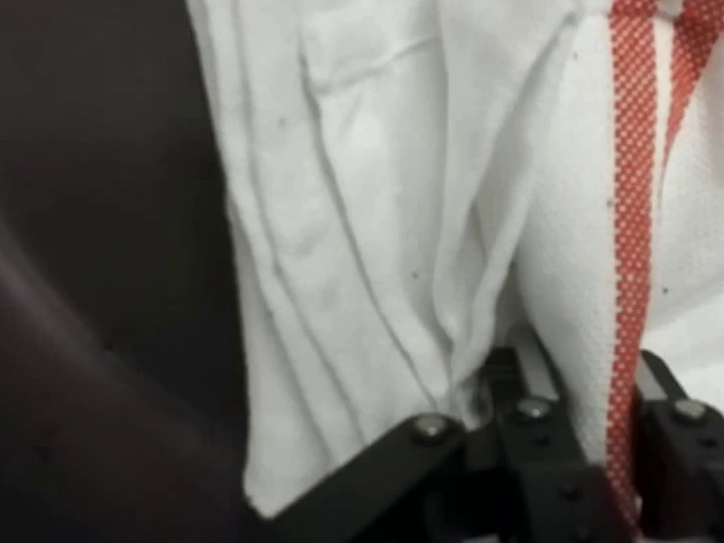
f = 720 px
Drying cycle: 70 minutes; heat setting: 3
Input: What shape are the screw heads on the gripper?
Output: The screw heads are round.
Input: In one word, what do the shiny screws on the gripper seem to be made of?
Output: Metal
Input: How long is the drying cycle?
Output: 70 minutes
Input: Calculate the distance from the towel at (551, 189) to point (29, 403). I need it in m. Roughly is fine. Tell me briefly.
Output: They're about 0.12 m apart.
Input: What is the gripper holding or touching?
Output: White cloth with red stripes
